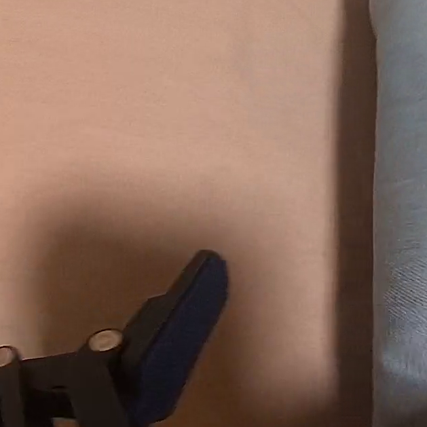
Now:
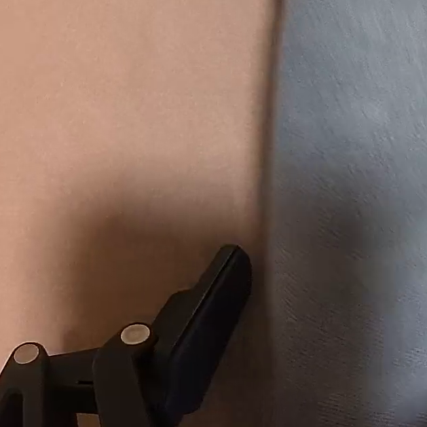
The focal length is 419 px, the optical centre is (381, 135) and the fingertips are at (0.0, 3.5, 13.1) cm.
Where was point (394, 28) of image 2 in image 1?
out of view
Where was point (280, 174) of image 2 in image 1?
[383, 139]
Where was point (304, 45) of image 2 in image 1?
[403, 45]
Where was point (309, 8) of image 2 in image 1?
[404, 19]
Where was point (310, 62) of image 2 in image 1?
[409, 57]
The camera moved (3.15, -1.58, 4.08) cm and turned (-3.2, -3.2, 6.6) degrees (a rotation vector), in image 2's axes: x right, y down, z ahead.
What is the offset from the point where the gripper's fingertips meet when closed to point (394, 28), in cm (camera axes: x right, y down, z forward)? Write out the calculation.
Match in image 1: out of view, so can't triangulate
Depth by eye ≈ 13.2 cm
Right of the camera = (x - centre x) · depth / focal length = (394 - 381) · 13.2 / 419 = 0.4 cm
Down from the camera = (y - centre y) · depth / focal length = (28 - 135) · 13.2 / 419 = -3.4 cm
From the fingertips = (right, down, depth) - fingertips = (0.4, -3.4, 13.2) - (0.0, 3.5, 13.1) = (0.4, -6.9, 0.1) cm
Between the fingers? no
